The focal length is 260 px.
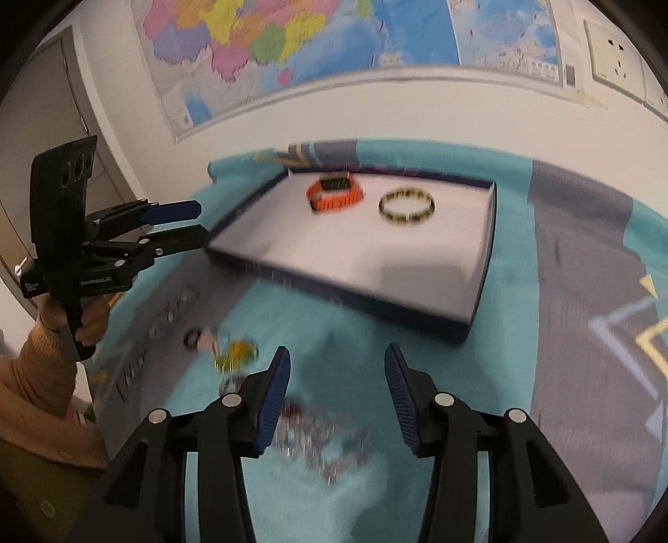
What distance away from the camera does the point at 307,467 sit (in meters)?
0.126

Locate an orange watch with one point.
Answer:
[334,193]

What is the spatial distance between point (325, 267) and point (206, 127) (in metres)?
0.560

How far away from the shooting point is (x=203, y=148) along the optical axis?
1.831ft

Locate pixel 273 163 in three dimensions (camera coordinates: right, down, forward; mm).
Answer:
(-122, -245, 449)

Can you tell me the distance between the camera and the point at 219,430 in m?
0.061

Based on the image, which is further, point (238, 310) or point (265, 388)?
point (238, 310)

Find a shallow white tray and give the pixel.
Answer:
[480,267]

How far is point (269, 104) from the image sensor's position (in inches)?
14.58

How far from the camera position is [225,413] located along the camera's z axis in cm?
6.8

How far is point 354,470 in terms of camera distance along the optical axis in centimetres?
11.9

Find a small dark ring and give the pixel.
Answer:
(191, 338)

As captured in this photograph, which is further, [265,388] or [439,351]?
[439,351]

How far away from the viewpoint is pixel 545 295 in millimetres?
154

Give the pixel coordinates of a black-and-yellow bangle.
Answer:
(407, 206)

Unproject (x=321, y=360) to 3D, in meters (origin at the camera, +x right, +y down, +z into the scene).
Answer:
(-0.010, 0.050, 0.175)

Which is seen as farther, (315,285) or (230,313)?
(230,313)

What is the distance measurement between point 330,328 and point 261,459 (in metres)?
0.108

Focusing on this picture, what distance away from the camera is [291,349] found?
0.612ft

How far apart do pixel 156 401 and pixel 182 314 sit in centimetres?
10.2

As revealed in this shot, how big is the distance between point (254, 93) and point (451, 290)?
47.7 cm
